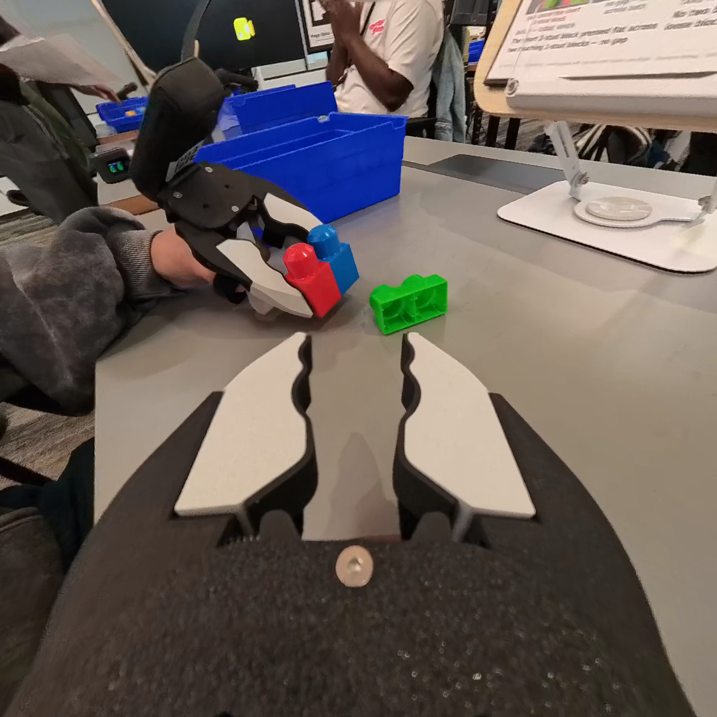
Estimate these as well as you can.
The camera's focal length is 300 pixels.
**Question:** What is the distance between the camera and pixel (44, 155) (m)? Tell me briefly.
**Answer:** Pixel (44, 155) has a depth from the camera of 1.709 meters.

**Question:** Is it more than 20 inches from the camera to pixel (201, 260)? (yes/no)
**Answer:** No.

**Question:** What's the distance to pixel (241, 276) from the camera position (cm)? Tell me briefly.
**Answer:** Pixel (241, 276) is at a depth of 24.3 centimeters.

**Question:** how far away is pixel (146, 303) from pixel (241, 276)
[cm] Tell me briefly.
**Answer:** In the real scene, pixel (241, 276) and pixel (146, 303) are separated by 17.0 centimeters, point to point.

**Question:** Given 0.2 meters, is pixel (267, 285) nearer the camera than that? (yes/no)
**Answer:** No.

